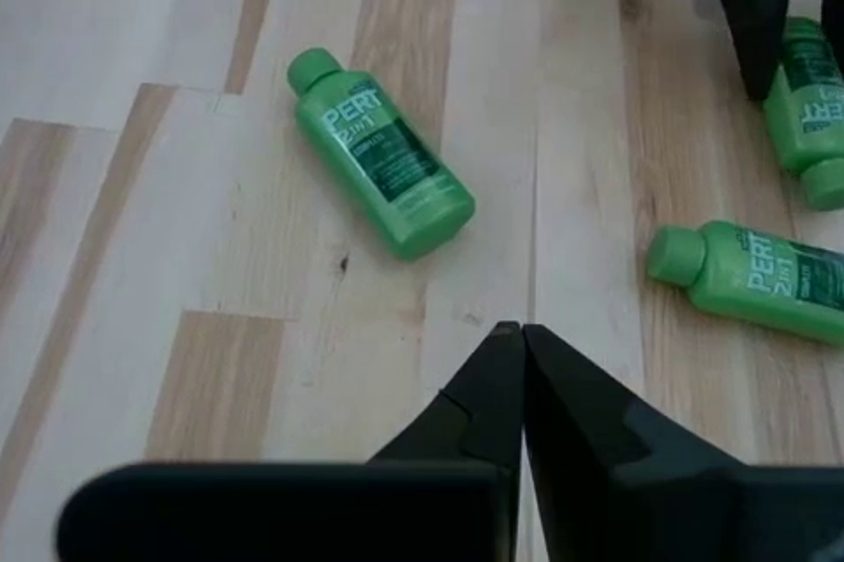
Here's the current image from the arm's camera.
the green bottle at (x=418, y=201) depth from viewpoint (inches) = 8
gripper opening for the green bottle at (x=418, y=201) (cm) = 4
